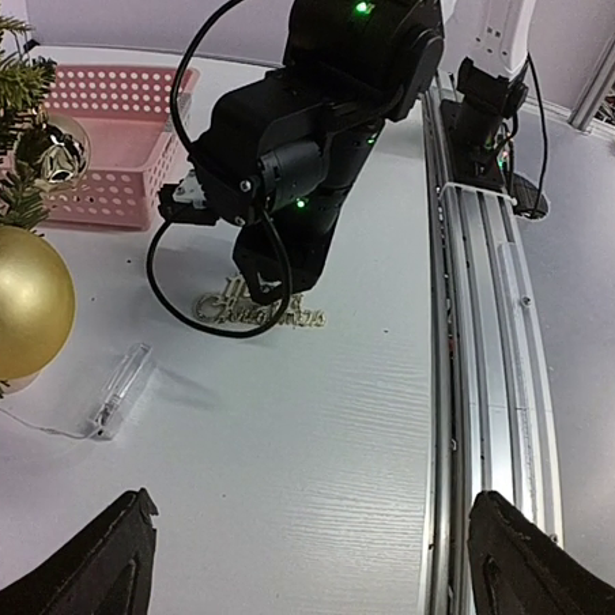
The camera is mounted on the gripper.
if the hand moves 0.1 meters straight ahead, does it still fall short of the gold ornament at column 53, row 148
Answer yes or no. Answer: yes
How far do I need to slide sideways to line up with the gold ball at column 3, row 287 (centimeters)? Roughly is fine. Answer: Probably 10 centimeters left.
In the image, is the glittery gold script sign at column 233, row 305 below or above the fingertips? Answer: In the image, the glittery gold script sign at column 233, row 305 is above the fingertips.
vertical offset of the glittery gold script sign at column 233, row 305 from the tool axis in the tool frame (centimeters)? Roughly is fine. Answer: Shift 11 centimeters down.
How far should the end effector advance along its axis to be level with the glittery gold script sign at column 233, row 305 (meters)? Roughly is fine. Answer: Looks like 0.30 meters.
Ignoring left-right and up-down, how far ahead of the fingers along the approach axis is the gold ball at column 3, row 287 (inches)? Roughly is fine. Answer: Something like 2 inches.
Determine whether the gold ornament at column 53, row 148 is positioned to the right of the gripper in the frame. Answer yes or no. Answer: no
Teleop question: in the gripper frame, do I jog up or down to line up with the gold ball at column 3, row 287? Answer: For pointing at the gold ball at column 3, row 287, the required vertical shift in gripper coordinates is up.
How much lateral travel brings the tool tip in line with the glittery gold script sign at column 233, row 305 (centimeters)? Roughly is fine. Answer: Around 7 centimeters left.
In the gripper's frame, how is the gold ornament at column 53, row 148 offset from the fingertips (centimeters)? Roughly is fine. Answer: Go 16 centimeters left, 6 centimeters up and 20 centimeters forward.
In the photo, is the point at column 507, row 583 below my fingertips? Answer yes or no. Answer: Yes.
